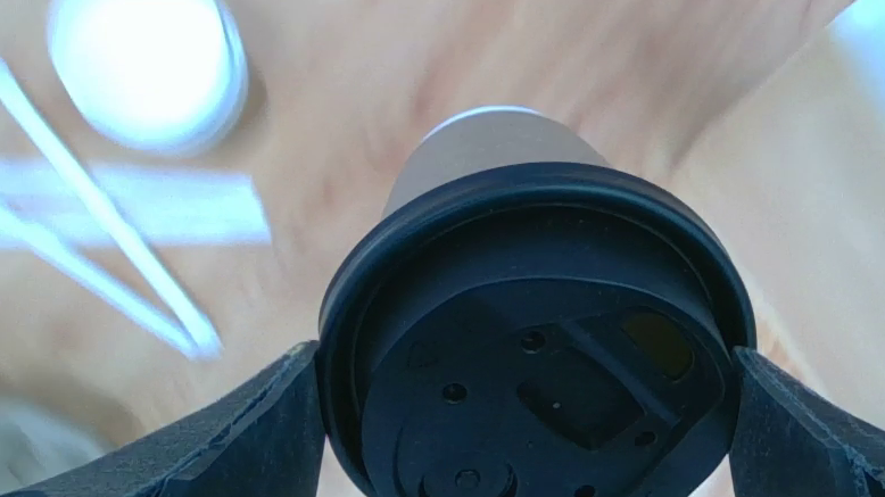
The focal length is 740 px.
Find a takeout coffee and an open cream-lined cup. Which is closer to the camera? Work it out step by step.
Takeout coffee: pixel (535, 430), depth ≈ 13.5 cm
Open cream-lined cup: pixel (149, 47), depth ≈ 41.1 cm
Depths: 13.5 < 41.1
Closer to the camera: takeout coffee
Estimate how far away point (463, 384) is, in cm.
12.8
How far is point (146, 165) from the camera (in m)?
0.523
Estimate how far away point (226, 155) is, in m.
0.524
